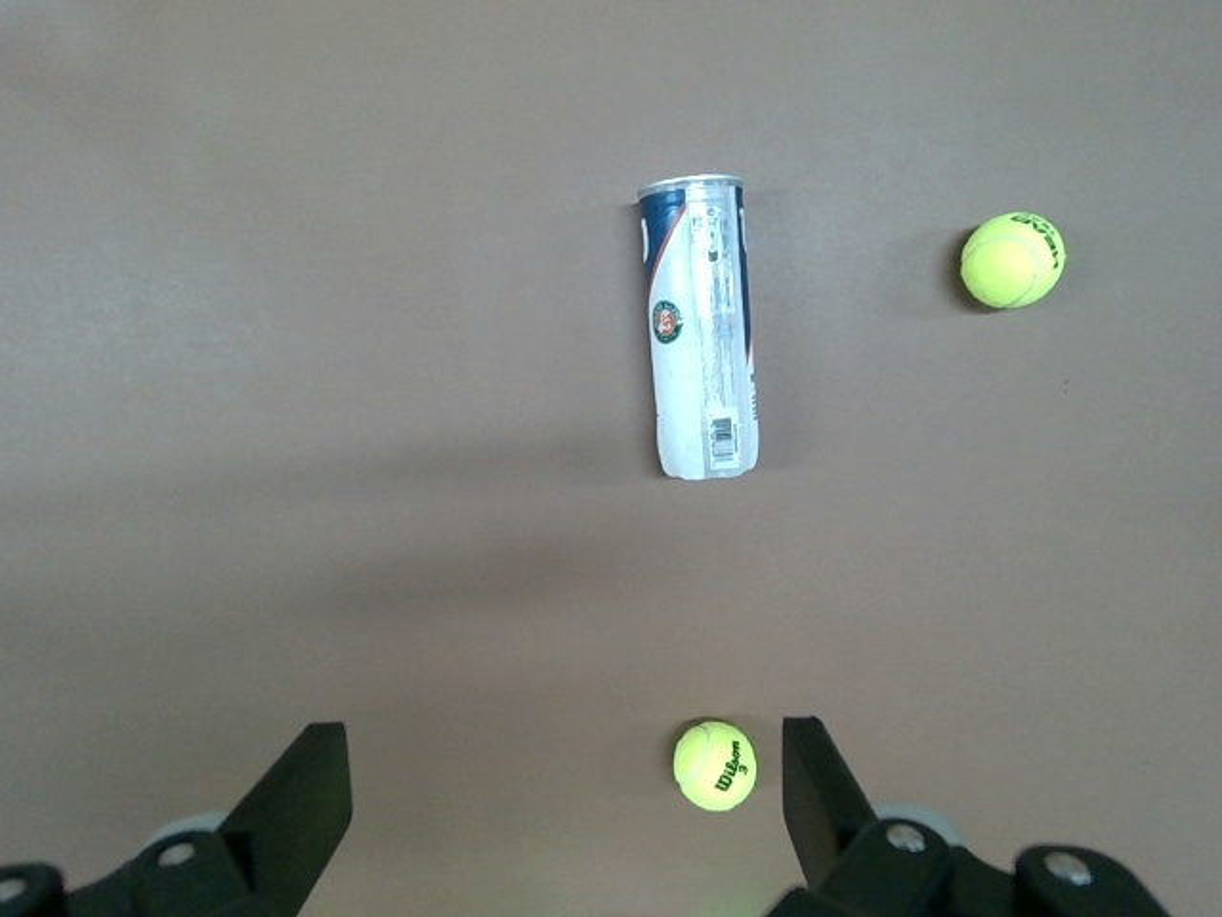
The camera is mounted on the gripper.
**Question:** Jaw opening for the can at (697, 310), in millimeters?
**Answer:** 69 millimeters

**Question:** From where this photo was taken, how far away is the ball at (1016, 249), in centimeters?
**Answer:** 50.4 centimeters

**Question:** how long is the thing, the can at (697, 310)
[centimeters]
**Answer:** 20.5 centimeters

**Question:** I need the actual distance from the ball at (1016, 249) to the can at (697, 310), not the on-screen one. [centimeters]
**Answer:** 22.3 centimeters

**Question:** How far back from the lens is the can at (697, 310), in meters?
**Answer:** 0.508 meters

